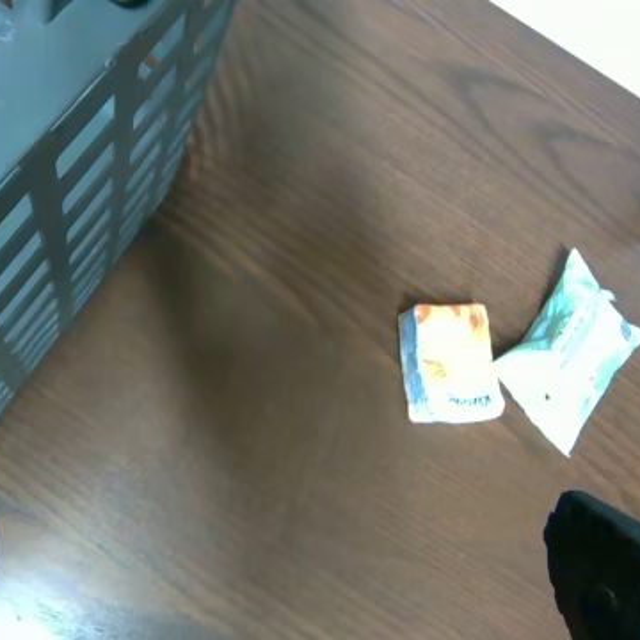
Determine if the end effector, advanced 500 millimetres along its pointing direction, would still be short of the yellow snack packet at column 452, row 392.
No
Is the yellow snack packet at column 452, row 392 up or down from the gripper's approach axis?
Down
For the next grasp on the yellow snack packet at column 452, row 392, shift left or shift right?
Right
